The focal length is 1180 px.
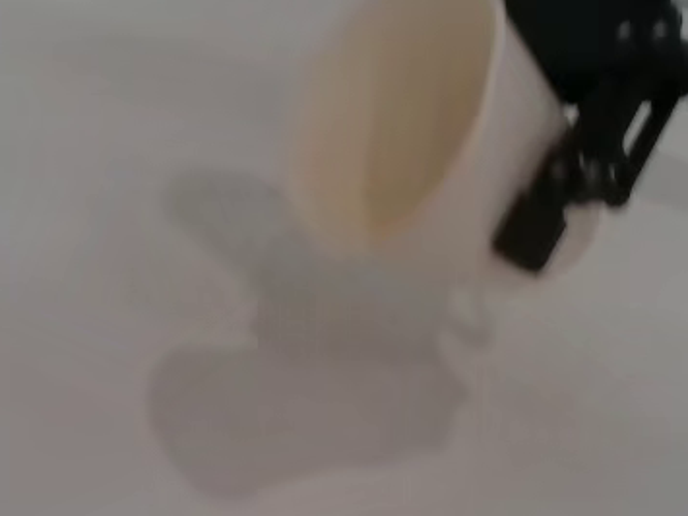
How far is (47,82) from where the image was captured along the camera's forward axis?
0.564 m

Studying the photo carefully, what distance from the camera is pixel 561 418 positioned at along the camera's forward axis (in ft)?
1.360

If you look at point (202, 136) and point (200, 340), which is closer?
point (200, 340)

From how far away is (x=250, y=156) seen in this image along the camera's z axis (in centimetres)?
54.0

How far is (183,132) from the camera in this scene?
0.546 metres

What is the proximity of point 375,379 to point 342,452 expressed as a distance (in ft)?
0.140

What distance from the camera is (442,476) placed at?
378 millimetres

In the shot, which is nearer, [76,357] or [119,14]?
[76,357]

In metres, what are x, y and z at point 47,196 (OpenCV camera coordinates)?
(-0.119, -0.024, 0.478)

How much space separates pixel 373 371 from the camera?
41.9 cm

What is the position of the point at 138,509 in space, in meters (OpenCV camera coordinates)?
(-0.060, 0.073, 0.344)

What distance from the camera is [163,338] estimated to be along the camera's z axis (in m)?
0.414

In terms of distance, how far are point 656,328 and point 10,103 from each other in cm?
30.0

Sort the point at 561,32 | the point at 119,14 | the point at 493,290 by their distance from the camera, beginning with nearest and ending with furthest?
the point at 561,32 → the point at 493,290 → the point at 119,14

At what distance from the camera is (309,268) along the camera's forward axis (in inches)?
18.43

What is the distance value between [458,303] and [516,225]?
13.7cm

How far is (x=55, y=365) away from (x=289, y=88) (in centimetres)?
25.8
